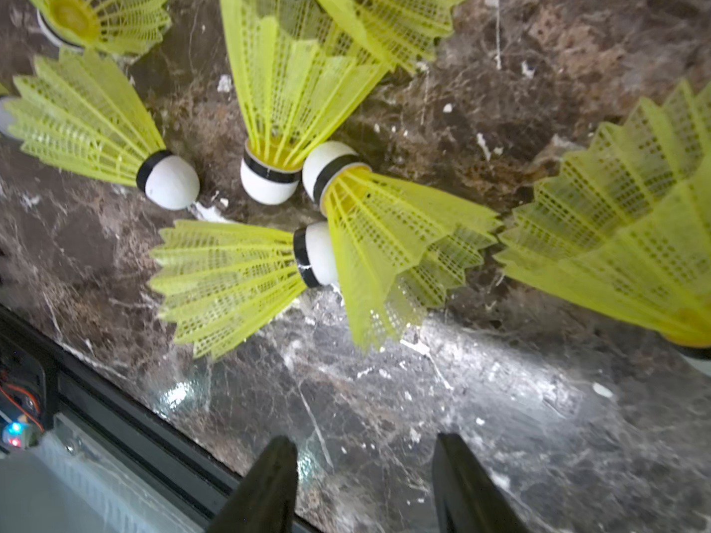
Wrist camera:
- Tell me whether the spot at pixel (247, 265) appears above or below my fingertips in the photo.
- above
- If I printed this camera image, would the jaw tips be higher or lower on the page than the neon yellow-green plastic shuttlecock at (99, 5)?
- lower
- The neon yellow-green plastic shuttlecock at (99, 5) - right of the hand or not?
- no
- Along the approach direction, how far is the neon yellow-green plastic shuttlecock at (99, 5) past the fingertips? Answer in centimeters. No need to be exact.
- approximately 17 cm
